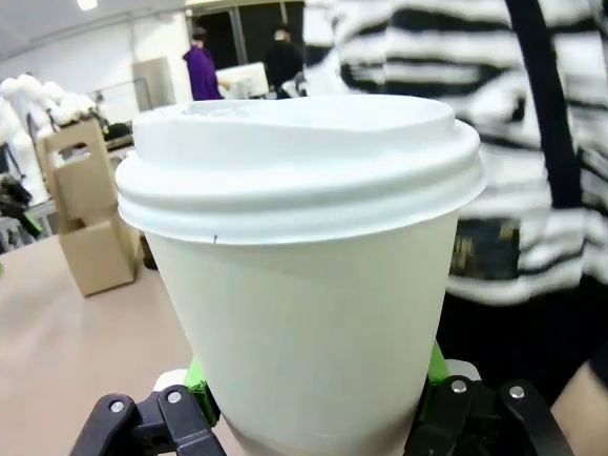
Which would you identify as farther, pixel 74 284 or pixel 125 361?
pixel 74 284

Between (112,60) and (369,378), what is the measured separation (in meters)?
6.36

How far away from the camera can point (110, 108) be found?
17.236 feet

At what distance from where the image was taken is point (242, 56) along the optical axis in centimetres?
567.6

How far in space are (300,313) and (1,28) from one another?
17.535 ft

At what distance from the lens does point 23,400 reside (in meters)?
0.29

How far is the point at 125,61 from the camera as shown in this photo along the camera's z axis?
5.13 meters

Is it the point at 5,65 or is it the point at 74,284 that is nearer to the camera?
the point at 74,284

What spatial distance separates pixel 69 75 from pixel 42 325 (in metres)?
6.04

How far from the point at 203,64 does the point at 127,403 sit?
4342mm

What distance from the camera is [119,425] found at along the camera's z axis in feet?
0.26

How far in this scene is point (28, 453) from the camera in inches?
8.93

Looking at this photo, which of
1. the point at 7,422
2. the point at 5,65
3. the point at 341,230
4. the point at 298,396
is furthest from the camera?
the point at 5,65

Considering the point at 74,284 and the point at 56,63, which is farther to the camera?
the point at 56,63

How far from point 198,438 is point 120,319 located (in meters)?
0.39

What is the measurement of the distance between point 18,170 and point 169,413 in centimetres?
226.0

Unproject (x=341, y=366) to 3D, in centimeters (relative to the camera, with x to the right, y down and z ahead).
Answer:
(0.8, 2.9, 7.6)

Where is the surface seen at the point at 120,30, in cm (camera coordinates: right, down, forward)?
(-284.2, -309.5, 494.3)

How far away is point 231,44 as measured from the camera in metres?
5.58

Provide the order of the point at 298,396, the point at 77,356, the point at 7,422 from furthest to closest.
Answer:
the point at 77,356 > the point at 7,422 > the point at 298,396

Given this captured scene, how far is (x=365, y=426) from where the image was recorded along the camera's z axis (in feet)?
0.29

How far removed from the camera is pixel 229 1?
207.44 inches

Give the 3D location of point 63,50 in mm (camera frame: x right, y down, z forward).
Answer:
(-3709, -2779, 4664)
